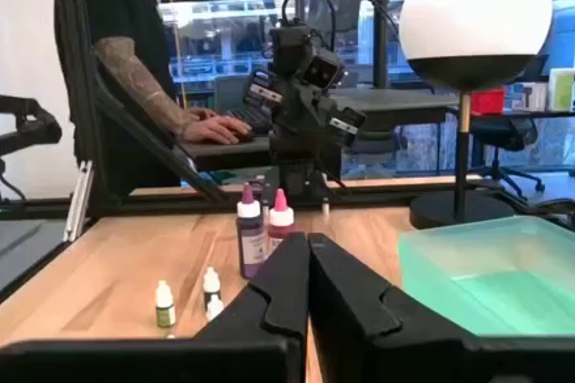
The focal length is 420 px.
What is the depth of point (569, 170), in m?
3.62
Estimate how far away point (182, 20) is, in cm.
367.1
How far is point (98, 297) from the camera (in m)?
0.49
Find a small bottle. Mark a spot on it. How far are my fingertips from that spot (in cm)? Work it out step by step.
Where the fingertips would meet: at (306, 248), depth ≈ 10.9 cm
Small bottle: at (165, 306), depth ≈ 43.2 cm
Forward = object depth - fingertip depth = 43.2 - 10.9 = 32.3 cm
Right of the fingertips ≈ -11.3 cm
Down from the fingertips ≈ 11.4 cm
Total distance = √(forward² + right² + down²) = √(32.3² + (-11.3)² + 11.4²) = 36.1 cm
